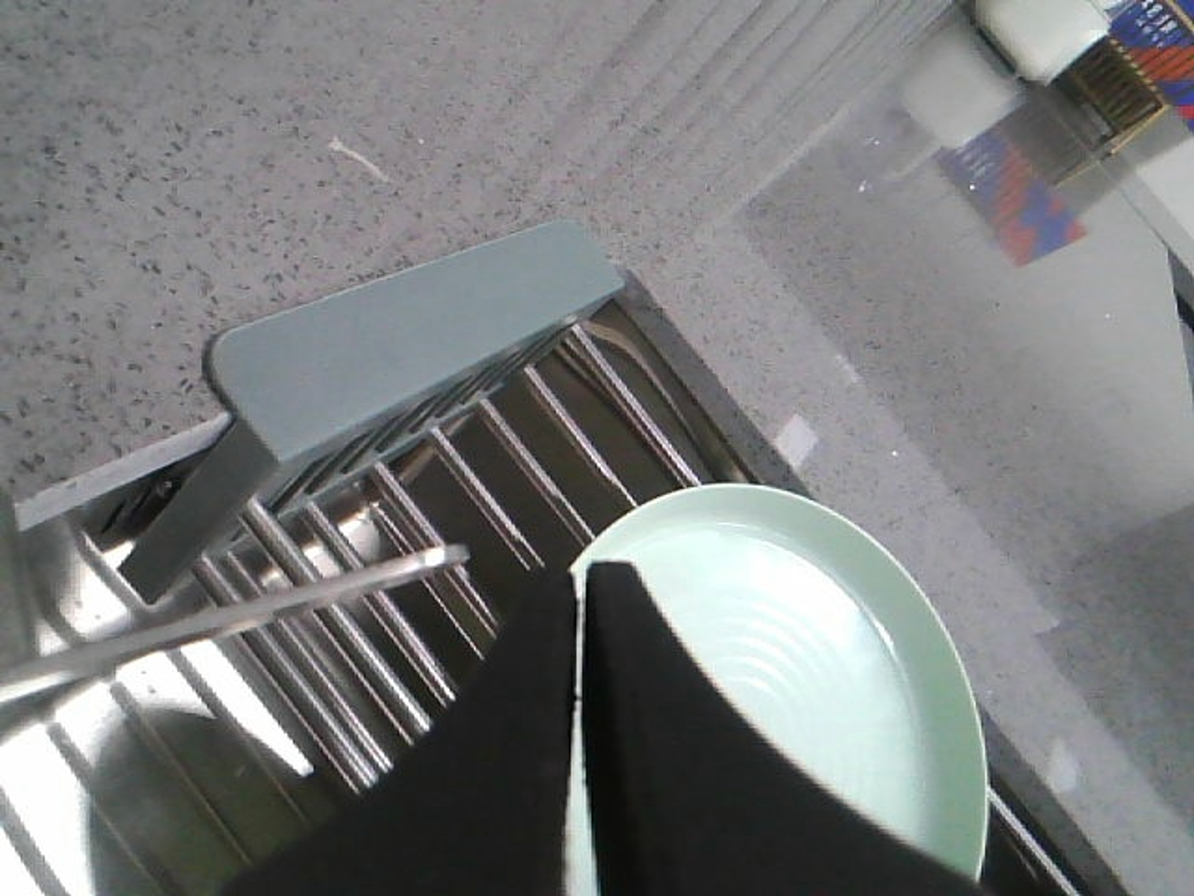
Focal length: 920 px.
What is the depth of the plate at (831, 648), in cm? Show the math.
Physical size ≈ 16.2 cm
Edge pixels: (643, 505), (986, 766)
Size in pixels = √((986 - 643)² + (766 - 505)²) = 431 px
Distance = focal length · physical size / size in pixels = 920 · 16.2 / 431 = 34.6 cm
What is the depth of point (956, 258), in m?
0.729
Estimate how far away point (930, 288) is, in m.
0.642
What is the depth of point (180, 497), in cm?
23.8
